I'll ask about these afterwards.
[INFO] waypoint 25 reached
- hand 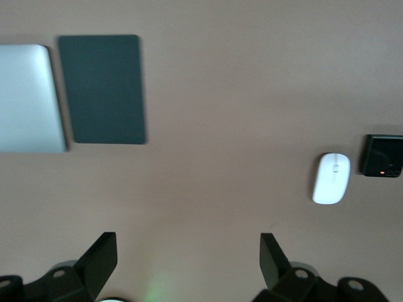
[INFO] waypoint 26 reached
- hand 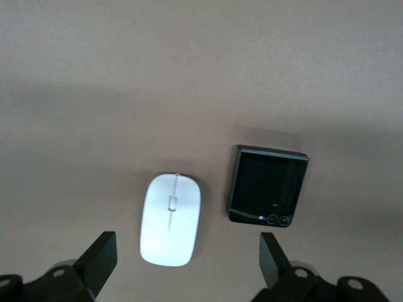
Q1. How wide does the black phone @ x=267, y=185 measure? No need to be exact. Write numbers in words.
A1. seven centimetres

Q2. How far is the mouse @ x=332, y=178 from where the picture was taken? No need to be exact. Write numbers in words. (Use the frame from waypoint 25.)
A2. forty-eight centimetres

